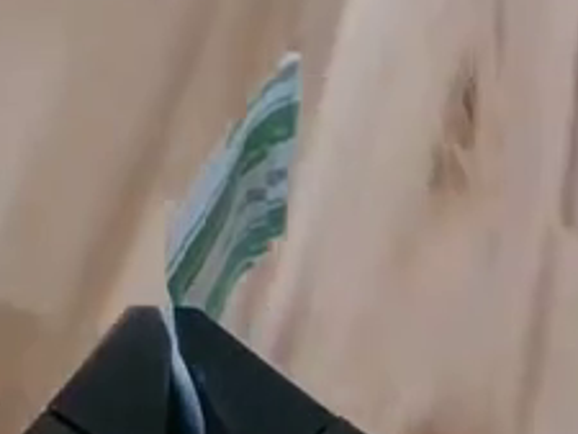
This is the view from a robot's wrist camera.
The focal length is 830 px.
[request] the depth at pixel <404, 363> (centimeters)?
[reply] roughly 28.3 cm
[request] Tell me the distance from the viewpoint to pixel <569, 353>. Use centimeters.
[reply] roughly 30.5 cm
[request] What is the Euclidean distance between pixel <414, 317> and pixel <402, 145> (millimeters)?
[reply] roughly 61 mm
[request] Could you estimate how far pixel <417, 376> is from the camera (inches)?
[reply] roughly 11.2 in
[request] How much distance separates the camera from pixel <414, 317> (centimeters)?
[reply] roughly 28.9 cm
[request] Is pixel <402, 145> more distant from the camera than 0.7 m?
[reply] no
